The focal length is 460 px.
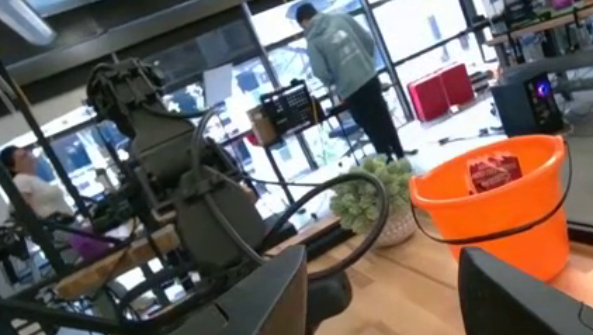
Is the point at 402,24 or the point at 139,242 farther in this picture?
the point at 402,24

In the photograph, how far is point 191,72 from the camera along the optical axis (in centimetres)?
468.6

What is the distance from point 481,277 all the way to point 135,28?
494.6 cm

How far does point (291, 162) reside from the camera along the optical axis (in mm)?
4348

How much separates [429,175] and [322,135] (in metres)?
3.839

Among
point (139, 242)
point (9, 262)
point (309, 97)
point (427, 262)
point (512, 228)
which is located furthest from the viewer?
point (309, 97)

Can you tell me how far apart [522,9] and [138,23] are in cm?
345.5

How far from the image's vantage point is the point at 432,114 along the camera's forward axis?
479.2 centimetres

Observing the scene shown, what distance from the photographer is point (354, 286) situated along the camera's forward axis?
0.649m

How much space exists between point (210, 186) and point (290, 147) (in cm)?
399.0

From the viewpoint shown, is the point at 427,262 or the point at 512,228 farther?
the point at 427,262

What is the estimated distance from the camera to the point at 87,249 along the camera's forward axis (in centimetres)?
200.4

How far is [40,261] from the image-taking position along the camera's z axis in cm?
206.1

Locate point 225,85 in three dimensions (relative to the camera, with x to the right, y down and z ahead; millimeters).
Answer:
(-686, -811, 4720)

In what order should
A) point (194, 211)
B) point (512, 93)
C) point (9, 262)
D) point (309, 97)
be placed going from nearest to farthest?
1. point (194, 211)
2. point (9, 262)
3. point (512, 93)
4. point (309, 97)

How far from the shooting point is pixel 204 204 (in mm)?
350

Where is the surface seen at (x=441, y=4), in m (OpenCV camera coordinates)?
(1.608, -1.786, 4.976)

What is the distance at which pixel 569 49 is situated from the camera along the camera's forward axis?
3.486 metres

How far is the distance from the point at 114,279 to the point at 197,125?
62.37 inches

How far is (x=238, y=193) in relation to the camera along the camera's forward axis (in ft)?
1.181

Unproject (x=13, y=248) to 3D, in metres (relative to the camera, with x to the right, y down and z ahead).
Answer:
(-1.159, 0.338, 2.007)

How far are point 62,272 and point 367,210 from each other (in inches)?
64.61
